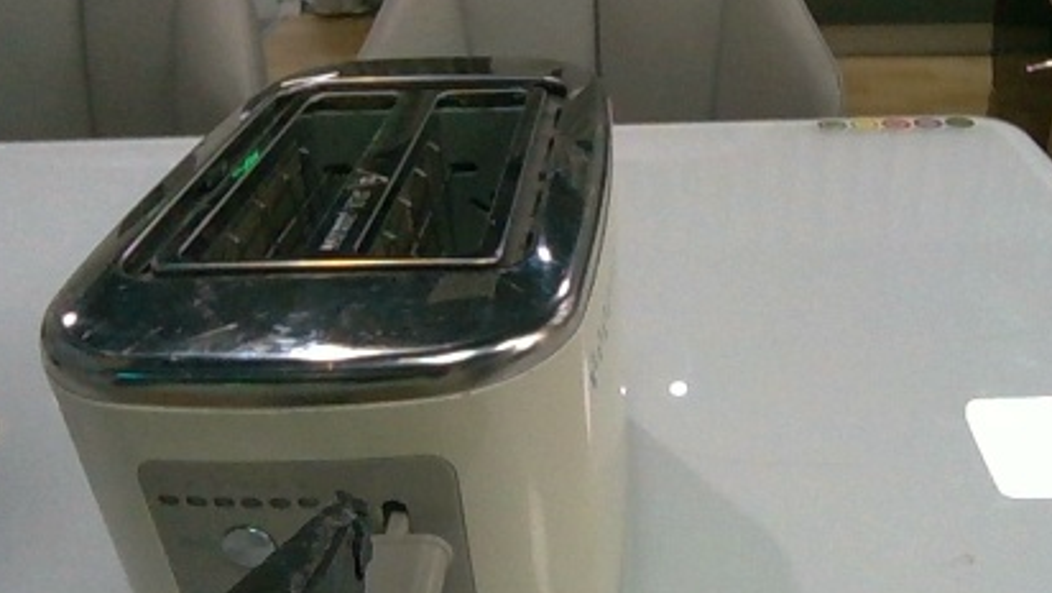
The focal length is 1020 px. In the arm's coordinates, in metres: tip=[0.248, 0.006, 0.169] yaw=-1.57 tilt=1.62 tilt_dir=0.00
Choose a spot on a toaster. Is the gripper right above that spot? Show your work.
Toaster: pixel (353, 420)
Spot straight below the gripper: below the image
Offset right in the image ≈ -0.086 m
Offset up in the image ≈ 0.130 m
Image right, in the arm's axes = (cos(yaw), sin(yaw)) = (cos(-1.57), sin(-1.57)) = (0.001, -1.000)
Image up, in the arm's axes = (-sin(yaw), cos(yaw)) = (1.000, 0.001)
Move = offset right * image right + offset up * image up = -0.086 * (0.001, -1.000) + 0.130 * (1.000, 0.001) = (0.130, 0.086) m
Goal = tip + move = (0.248, 0.006) + (0.130, 0.086) = (0.378, 0.092) m
Length of the move = sqrt(0.130^2 + 0.086^2) = 0.156 m
Lined up (within 0.02 m)? 0.156 >= 0.02, so no
